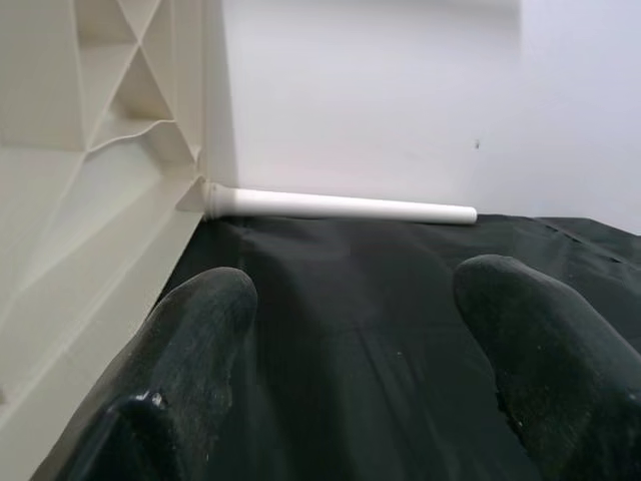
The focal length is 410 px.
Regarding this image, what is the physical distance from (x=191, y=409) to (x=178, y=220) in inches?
18.05

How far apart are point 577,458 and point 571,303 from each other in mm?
24

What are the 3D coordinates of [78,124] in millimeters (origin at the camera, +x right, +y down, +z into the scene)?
(-109, -50, 181)

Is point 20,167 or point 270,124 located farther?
point 270,124

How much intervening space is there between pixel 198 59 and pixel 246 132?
111mm

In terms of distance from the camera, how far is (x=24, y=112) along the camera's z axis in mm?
173

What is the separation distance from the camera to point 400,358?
278 mm

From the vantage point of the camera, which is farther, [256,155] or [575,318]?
[256,155]

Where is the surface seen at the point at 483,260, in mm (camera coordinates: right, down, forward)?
(38, 6, 95)

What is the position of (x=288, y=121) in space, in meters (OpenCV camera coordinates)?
(-0.042, -0.152, 0.542)

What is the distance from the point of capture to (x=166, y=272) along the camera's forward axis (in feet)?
1.183

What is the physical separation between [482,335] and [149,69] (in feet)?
0.884

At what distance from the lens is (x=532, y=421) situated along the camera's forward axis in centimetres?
7.2

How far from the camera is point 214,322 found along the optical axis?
7.5cm

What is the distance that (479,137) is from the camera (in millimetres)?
593

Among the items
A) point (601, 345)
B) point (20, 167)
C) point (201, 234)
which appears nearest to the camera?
point (601, 345)

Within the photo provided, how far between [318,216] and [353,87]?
0.180 meters

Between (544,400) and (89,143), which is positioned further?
(89,143)

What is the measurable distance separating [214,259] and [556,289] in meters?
0.377

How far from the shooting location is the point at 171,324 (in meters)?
0.069

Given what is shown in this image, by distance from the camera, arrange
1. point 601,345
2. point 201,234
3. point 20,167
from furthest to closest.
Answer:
point 201,234 → point 20,167 → point 601,345

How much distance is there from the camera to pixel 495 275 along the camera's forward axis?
0.286ft

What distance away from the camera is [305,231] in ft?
1.695
